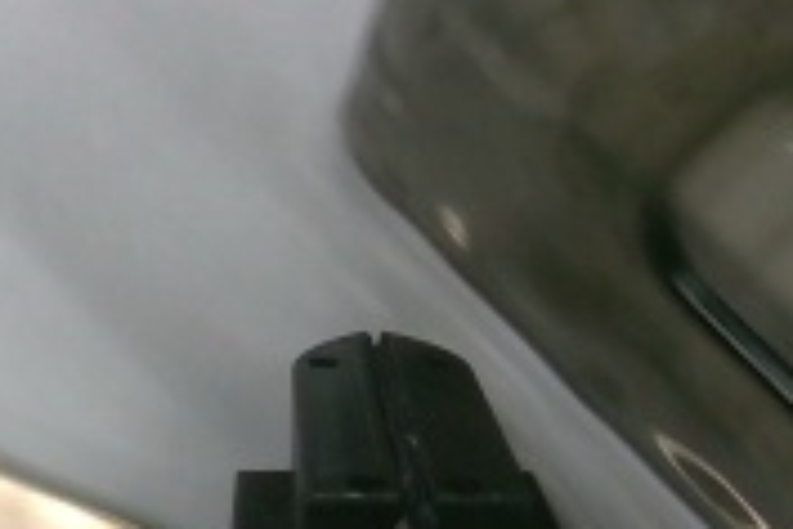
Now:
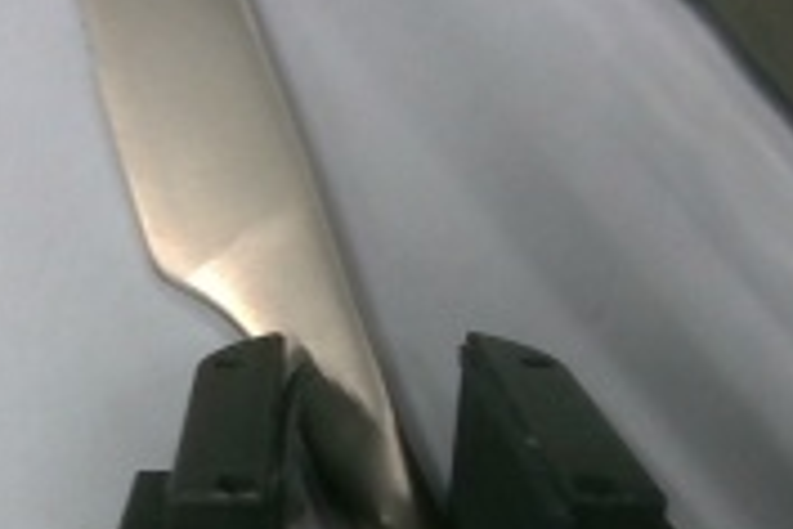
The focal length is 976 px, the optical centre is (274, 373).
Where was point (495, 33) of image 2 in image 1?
[204, 247]
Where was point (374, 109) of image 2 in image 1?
[82, 335]
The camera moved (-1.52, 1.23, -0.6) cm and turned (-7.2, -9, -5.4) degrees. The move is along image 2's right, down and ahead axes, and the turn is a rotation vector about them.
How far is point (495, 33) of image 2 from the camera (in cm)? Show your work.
Same point in image 1: (204, 247)
Lens distortion: small
Without the rotation = (204, 247) rotated by (7.2, 9, 5.4) degrees = (376, 120)
Shift in x = 376 - 495 = -119 px
Pixels from centre = 376 - 274 = 102 px
Depth = (focal length × move right - pixels from centre × move ahead) / shift = (976 × (-1.52) - 102 × (-0.6)) / (-119) = (-1483.52 - (-61.2)) / (-119) = -1422.32 / (-119) = 12.0 cm
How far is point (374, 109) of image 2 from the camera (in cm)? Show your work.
Same point in image 1: (82, 335)
Lens distortion: small
Without the rotation = (82, 335) rotated by (7.2, 9, 5.4) degrees = (246, 202)
Shift in x = 246 - 374 = -128 px
Pixels from centre = 246 - 274 = -28 px
Depth = (focal length × move right - pixels from centre × move ahead) / shift = (976 × (-1.52) - (-28) × (-0.6)) / (-128) = (-1483.52 - 16.8) / (-128) = -1500.32 / (-128) = 11.7 cm
